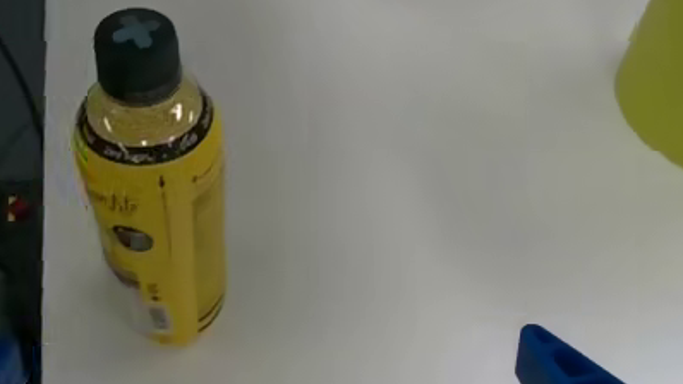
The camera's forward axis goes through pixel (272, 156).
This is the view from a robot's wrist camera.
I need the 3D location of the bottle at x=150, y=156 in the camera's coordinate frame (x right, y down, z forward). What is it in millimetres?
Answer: [-47, 0, 260]
